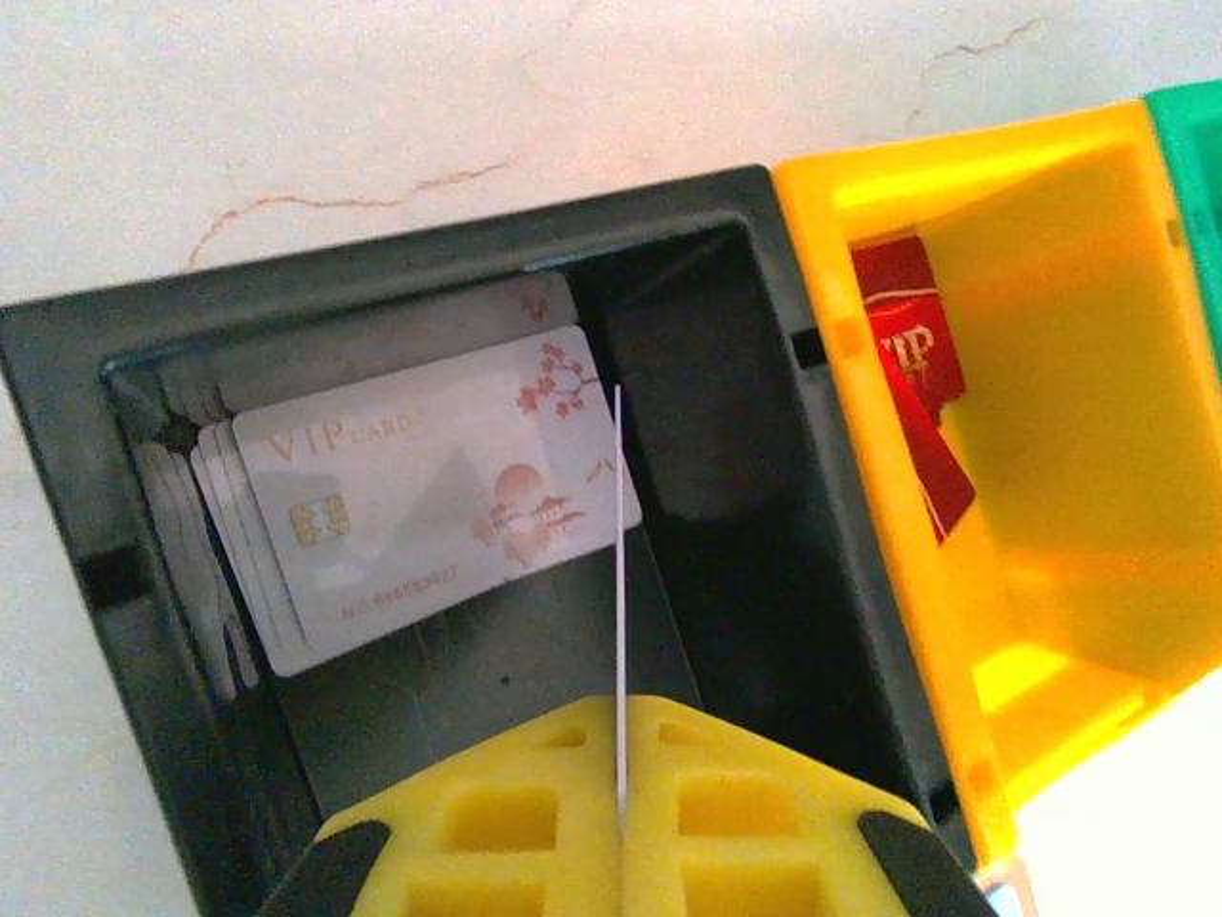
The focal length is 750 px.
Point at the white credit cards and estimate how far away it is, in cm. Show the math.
Position in the image: (440, 497)
Endpoints: (378, 377), (467, 598)
Apparent size = √((467 - 378)² + (598 - 377)²) = 238 px
Physical size ≈ 5.5 cm
Depth = focal length × physical size / apparent size = 750 × 5.5 / 238 = 17.3 cm
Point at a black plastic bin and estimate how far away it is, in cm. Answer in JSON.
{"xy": [382, 258], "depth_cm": 10.9}
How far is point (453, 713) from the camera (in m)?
0.18
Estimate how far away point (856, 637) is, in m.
0.14
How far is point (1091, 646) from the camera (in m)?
0.23
